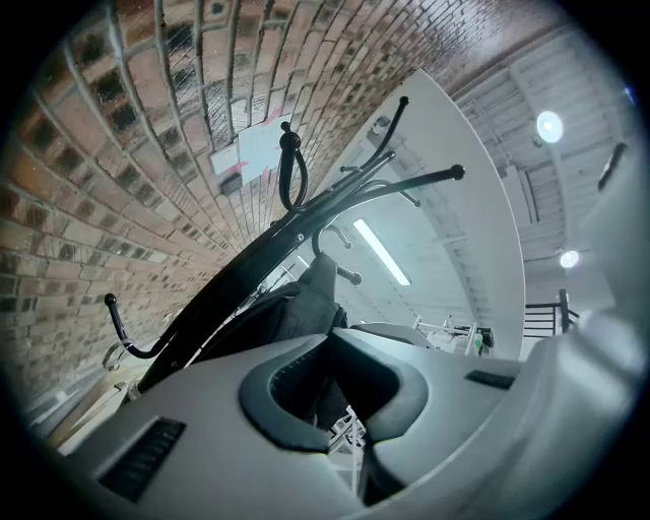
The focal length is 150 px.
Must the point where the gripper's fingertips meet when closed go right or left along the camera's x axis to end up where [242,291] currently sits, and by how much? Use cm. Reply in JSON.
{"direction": "left", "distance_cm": 11.7}

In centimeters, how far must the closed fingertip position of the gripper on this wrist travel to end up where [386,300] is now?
385.7

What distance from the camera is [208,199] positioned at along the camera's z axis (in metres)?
0.481

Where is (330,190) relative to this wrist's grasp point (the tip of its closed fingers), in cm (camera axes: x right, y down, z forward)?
(-0.1, -16.7, 13.5)

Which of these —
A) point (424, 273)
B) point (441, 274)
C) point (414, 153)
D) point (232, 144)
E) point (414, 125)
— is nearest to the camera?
point (232, 144)

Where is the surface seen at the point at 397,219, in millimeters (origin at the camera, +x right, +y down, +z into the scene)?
(910, -483, 1824)

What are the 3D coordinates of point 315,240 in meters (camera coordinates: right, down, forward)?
(-0.018, -0.028, 0.243)

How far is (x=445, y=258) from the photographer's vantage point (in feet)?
5.477

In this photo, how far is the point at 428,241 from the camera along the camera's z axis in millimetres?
1705

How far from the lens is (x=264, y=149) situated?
1.629 ft

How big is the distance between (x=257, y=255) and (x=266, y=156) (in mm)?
569

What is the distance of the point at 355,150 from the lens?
1377mm

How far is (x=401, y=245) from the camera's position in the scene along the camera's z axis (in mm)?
2077

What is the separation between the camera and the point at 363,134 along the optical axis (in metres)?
1.103

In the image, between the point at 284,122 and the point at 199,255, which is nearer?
the point at 284,122

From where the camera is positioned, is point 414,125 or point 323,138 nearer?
point 323,138

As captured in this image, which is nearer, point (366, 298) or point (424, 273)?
point (424, 273)

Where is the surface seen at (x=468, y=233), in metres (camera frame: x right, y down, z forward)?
(1.500, -0.259, 1.260)

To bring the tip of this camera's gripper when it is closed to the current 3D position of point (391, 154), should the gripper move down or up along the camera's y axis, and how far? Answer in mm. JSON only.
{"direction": "up", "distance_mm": 350}

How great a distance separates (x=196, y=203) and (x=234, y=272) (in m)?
0.485

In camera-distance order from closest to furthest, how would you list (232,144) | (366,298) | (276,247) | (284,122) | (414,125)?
(276,247) → (284,122) → (232,144) → (414,125) → (366,298)

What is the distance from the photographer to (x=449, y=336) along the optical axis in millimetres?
1024

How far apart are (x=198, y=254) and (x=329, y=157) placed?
1164mm

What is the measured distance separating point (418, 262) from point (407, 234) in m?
0.522

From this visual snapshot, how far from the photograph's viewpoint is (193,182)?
1.156ft

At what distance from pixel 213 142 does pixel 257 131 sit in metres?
0.152

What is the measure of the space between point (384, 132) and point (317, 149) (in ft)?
2.862
